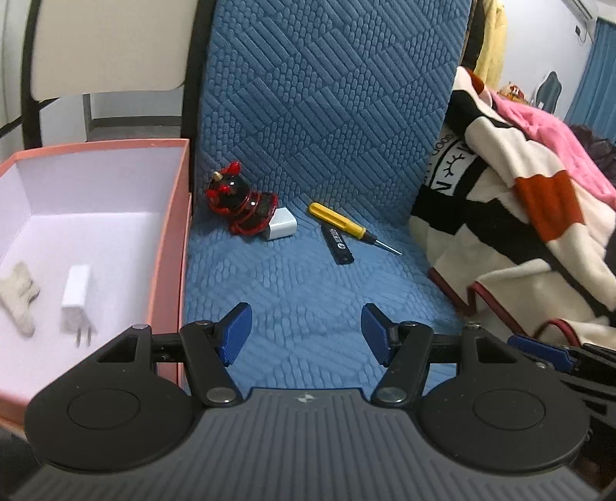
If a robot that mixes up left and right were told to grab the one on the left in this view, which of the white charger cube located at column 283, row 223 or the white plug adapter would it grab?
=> the white charger cube
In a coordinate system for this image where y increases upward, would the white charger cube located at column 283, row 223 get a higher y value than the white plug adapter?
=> yes
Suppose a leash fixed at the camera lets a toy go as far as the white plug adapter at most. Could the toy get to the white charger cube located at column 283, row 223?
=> no
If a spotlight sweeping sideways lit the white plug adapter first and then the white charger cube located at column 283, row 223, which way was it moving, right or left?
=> right
